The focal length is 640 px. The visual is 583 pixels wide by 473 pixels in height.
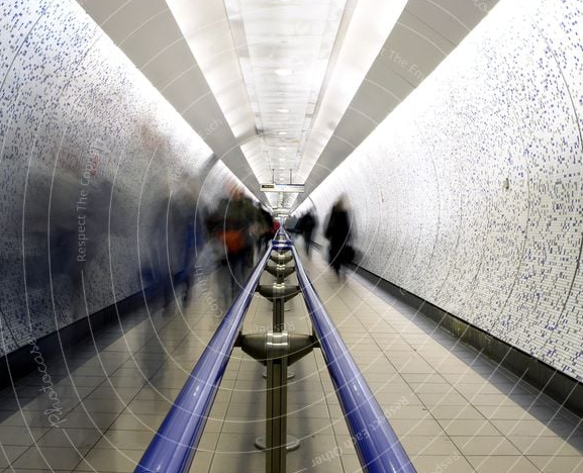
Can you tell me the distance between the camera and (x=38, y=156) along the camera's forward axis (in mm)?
3290

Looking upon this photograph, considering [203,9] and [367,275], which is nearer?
[203,9]

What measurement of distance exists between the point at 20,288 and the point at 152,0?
1.72 m

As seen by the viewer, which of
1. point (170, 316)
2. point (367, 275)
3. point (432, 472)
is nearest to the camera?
point (432, 472)

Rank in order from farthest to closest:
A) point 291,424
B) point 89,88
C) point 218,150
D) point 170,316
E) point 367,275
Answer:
point 367,275 → point 218,150 → point 170,316 → point 89,88 → point 291,424

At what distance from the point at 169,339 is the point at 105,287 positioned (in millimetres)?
1184

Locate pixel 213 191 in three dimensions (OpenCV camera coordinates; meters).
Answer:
(-1.49, -0.86, 12.25)

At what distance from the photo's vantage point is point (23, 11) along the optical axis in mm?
2593

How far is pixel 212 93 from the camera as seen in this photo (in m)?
6.50

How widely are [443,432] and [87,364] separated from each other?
10.0 ft

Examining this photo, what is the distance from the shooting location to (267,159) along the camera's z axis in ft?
57.0

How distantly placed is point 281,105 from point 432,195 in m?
2.45

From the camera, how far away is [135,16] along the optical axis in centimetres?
360

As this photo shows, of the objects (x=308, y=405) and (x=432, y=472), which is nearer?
(x=432, y=472)

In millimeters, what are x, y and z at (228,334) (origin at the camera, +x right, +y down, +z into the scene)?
(-196, 306, 1987)

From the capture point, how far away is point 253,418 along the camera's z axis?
132 inches

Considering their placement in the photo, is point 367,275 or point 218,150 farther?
point 367,275

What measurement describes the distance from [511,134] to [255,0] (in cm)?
214

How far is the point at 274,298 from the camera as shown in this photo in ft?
14.2

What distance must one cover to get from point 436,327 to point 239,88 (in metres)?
3.53

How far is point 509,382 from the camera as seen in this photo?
4448 mm

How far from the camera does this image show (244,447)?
295 centimetres

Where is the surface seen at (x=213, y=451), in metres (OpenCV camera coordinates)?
(-0.36, 0.99, 2.91)
